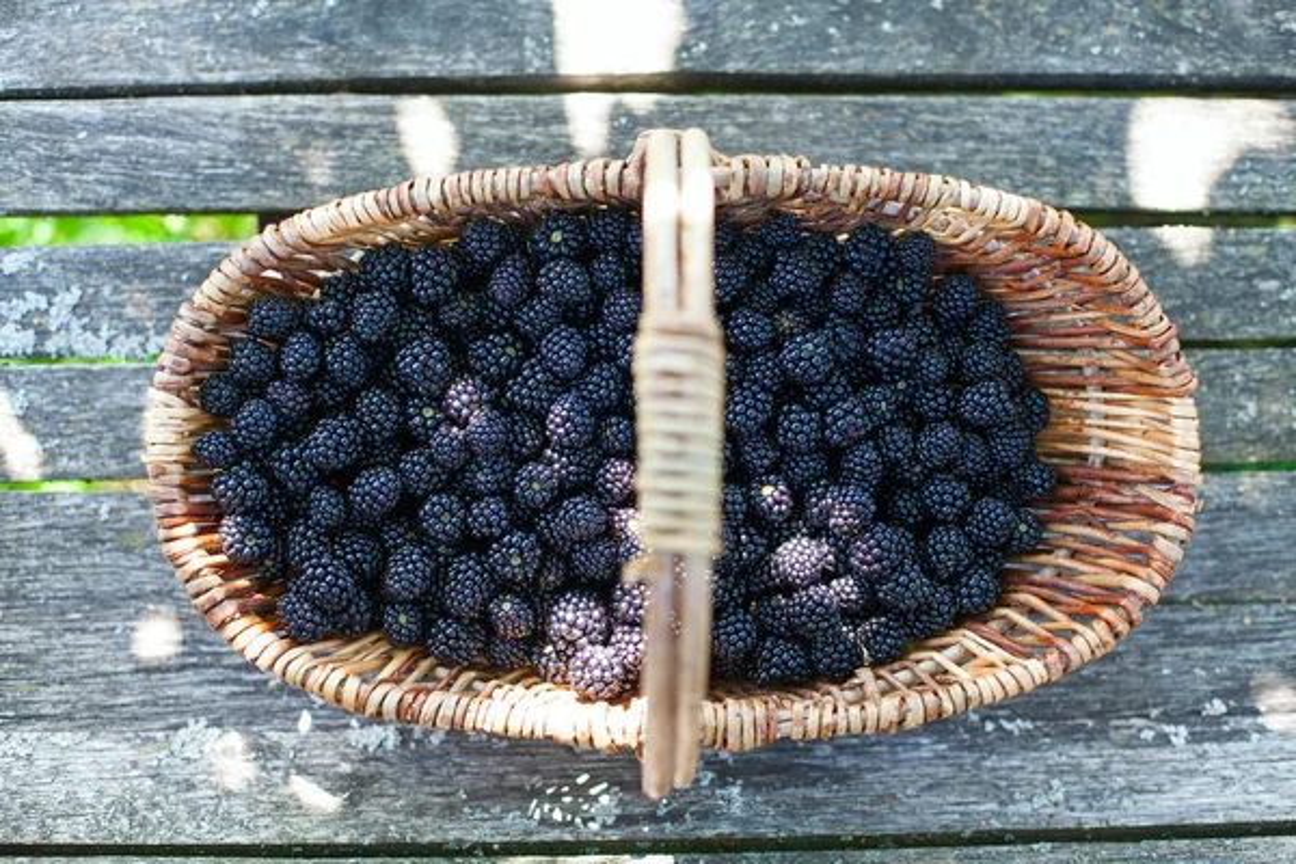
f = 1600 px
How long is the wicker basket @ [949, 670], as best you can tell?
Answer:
It comes to about 39.2 centimeters.
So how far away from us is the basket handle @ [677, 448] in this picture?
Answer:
It's about 48.6 centimeters away.
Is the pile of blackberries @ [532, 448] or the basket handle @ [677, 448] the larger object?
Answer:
The pile of blackberries is physically larger.
